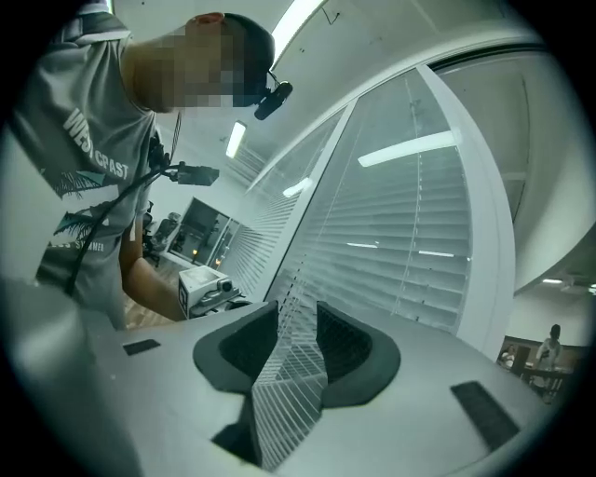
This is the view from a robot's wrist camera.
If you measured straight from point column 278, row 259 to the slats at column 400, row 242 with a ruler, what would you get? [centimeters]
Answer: 33.5
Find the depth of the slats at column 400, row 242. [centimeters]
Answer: 19.4
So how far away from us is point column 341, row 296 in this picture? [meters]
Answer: 0.238
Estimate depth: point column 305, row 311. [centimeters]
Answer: 27.4
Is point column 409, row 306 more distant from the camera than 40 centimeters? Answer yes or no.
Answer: No.
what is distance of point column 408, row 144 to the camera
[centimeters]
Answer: 24.8
